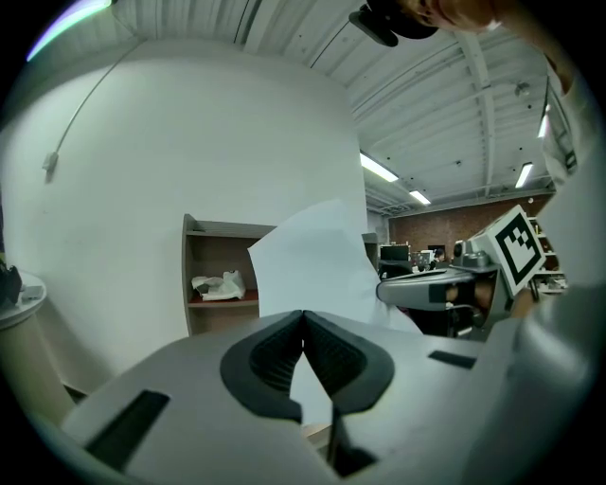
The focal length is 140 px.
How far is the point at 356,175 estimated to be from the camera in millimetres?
926

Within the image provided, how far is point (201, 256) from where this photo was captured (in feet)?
1.53

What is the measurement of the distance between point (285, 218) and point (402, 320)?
58.8 centimetres

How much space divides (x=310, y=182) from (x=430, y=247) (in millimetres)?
5493

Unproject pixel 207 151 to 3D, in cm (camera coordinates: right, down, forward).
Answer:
(-40.9, -39.3, 48.5)

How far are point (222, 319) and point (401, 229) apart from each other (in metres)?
6.11

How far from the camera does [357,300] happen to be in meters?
0.16

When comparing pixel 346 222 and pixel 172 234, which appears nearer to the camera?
pixel 346 222

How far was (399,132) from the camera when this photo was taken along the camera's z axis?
5.127 ft

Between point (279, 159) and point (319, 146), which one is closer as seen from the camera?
point (279, 159)

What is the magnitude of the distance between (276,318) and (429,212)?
6.13m

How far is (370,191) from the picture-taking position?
3566 mm

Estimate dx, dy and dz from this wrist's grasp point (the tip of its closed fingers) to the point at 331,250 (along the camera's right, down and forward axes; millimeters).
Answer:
(30, -43, 76)

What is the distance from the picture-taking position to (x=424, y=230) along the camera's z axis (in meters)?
4.21

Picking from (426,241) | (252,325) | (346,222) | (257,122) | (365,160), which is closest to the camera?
(252,325)

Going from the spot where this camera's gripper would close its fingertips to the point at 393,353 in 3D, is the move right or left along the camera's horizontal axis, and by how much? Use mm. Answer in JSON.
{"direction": "right", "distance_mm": 28}

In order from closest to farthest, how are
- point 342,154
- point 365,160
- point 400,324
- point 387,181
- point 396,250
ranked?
point 400,324 → point 342,154 → point 365,160 → point 396,250 → point 387,181

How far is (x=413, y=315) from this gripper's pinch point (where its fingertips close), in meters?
0.14

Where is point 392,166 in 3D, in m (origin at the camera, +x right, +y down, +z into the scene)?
(1.843, -1.573, 2.463)

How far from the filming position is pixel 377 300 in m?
0.16

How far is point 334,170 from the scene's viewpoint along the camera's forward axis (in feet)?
2.70

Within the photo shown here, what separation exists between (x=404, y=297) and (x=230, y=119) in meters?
0.90

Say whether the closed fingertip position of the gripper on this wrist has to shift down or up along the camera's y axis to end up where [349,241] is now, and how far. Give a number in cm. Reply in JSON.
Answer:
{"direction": "up", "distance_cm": 5.5}

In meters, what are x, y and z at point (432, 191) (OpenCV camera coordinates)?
(3.818, -1.498, 3.243)

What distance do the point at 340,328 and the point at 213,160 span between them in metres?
0.71

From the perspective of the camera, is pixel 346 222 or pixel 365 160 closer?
pixel 346 222

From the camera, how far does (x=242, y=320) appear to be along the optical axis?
52.3cm
